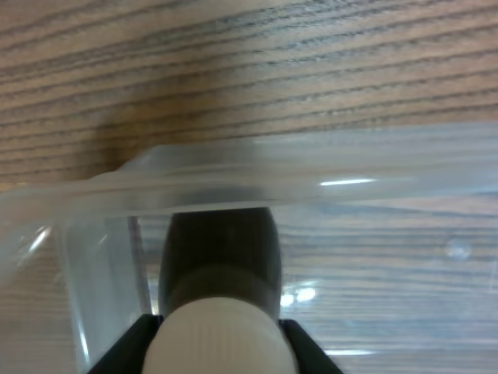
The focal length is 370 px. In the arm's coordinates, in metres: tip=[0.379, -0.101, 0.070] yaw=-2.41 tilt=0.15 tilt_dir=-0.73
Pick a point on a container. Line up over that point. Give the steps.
Container: at (425, 212)
Where the gripper would land: (218, 227)
Gap right in the picture: about 0.092 m
Gap up in the picture: about 0.009 m
Picture right, in the arm's axes = (cos(yaw), sin(yaw)) = (cos(-2.41), sin(-2.41)) = (-0.744, -0.668)
Picture up, in the arm's axes = (-sin(yaw), cos(yaw)) = (0.668, -0.744)
Move = gap right * picture right + gap up * picture up = 0.092 * (-0.744, -0.668) + 0.009 * (0.668, -0.744) = (-0.062, -0.068) m
Goal = tip + move = (0.379, -0.101) + (-0.062, -0.068) = (0.317, -0.169) m
Distance to move = sqrt((-0.062)^2 + (-0.068)^2) = 0.092 m
Lined up to begin with (within 0.02 m)? 0.092 >= 0.02, so no
